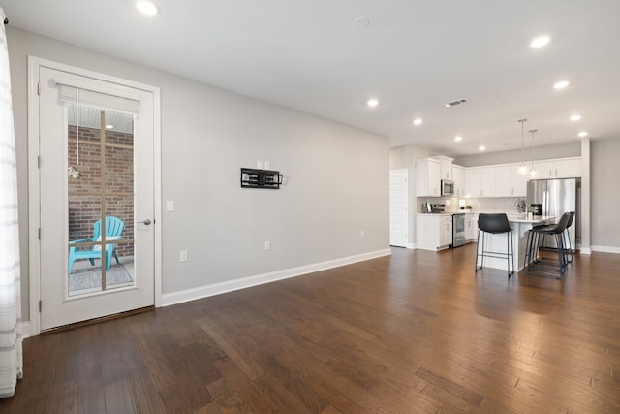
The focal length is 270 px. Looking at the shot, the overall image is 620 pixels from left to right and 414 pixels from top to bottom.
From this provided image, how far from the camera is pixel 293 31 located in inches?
96.4

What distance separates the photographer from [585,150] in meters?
6.33

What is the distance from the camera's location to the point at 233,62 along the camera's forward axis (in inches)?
118

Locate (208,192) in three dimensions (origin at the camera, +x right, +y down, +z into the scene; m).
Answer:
(-1.30, -0.19, 3.52)

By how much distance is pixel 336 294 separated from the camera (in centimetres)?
358

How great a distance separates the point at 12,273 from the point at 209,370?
4.75 feet

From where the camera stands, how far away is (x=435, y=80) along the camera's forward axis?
11.1ft

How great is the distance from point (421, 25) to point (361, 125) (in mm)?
2985

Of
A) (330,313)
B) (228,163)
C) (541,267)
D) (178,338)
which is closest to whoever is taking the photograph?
(178,338)

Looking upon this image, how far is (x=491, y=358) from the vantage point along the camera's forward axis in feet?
6.81

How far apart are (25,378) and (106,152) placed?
2019 millimetres

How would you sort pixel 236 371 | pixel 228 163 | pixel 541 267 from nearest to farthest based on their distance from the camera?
pixel 236 371, pixel 228 163, pixel 541 267

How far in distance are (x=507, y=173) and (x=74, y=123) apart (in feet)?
29.8

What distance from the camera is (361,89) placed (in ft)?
12.0

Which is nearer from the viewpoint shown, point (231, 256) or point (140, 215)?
point (140, 215)

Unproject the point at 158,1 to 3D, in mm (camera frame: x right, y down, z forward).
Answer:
(-1156, -1567, 2086)

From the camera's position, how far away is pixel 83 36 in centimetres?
253

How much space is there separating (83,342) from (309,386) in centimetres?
205

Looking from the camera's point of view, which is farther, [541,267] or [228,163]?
[541,267]

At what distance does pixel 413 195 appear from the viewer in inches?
278

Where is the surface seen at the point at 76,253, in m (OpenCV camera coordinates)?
(-2.32, 0.46, 2.71)

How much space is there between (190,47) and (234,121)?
3.71ft
